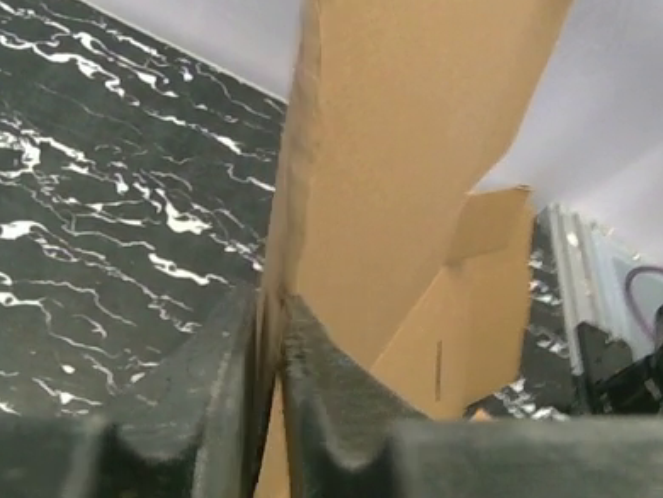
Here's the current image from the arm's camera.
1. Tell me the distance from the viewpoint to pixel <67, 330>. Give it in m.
0.458 metres
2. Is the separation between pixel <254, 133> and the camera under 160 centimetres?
yes
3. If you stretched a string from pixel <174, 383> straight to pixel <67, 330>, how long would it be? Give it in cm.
40.6 centimetres
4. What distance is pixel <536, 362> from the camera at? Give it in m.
0.679 metres
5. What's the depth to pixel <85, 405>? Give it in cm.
43.3 centimetres
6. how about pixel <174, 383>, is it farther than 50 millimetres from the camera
yes
